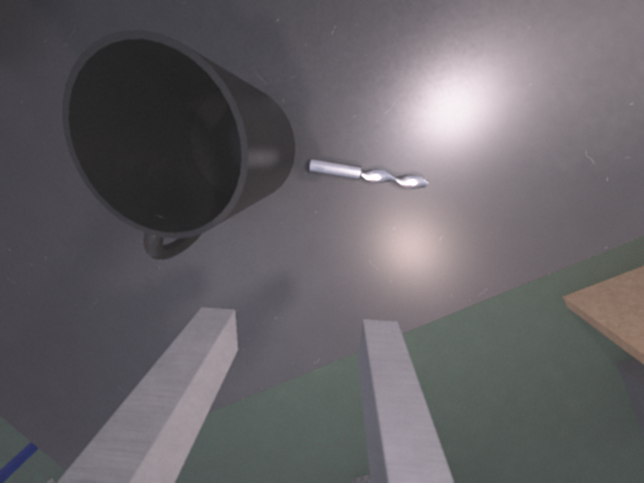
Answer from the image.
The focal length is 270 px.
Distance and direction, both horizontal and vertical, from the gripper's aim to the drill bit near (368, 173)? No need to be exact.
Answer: 2 inches right, 2 inches up
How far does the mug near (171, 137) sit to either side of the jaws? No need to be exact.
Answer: 4 inches left
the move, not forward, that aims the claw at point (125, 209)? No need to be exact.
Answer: 4 inches left, 2 inches up
